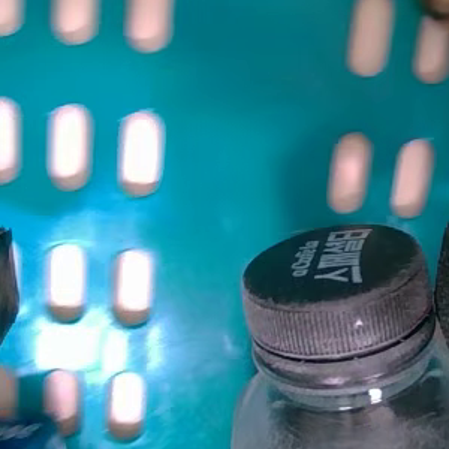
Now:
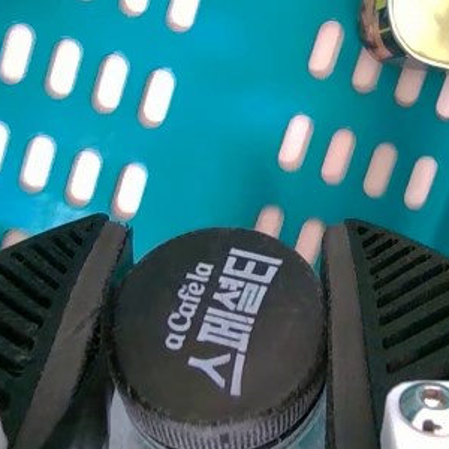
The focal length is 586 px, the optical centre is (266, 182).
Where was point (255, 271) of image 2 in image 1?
moved
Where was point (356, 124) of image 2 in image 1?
[432, 129]
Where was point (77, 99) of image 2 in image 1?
[28, 178]
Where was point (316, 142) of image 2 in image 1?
[379, 166]
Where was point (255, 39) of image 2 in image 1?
[264, 39]
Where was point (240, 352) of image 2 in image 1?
moved
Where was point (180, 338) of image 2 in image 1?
moved
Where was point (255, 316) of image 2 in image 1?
moved
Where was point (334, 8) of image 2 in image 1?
out of view
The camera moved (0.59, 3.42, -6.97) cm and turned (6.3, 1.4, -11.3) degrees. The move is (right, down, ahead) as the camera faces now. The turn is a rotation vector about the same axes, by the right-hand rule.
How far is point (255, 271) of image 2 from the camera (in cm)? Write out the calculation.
Match in image 1: it moved, so can't triangulate
Estimated depth ≈ 10.6 cm
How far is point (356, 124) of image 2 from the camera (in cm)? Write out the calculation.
Match in image 1: (432, 129)
Lens distortion: small
Without the rotation = (432, 129) rotated by (-6.3, -1.4, 11.3) degrees = (417, 225)
Shift in y = 225 - 124 = 101 px
Pixels from centre = 225 - 182 = 43 px
Depth = (focal length × move down - pixels from centre × move ahead) / shift = (586 × 3.42 - 43 × (-6.97)) / 101 = (2004.12 - (-299.71)) / 101 = 2303.83 / 101 = 22.8 cm
